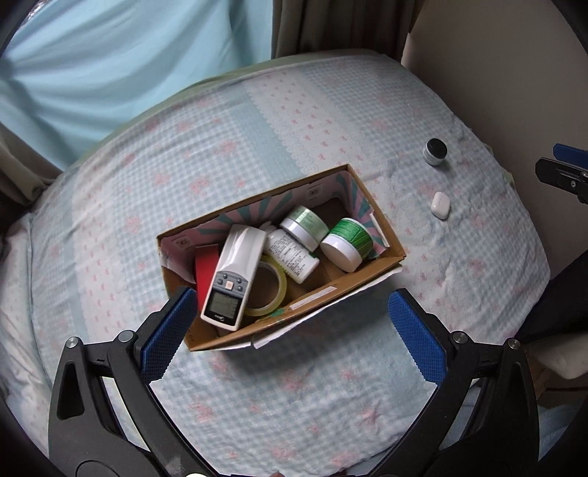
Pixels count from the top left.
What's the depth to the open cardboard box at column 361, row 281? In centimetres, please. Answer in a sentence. Its depth is about 26.9cm.
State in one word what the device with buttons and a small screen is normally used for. Controlling
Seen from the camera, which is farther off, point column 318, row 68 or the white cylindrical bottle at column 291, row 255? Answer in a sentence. That would be point column 318, row 68.
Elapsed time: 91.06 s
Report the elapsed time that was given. The elapsed time is 91.06 s.
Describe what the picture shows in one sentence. An open cardboard box holding a white remote control, a white bottle, two jars, a yellow ring-shaped roll and a red item sits on a patterned tablecloth, with two black gripper fingers in the foreground.
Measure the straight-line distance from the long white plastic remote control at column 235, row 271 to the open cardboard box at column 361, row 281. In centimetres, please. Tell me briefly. approx 17.6cm
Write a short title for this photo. Box of Household Items
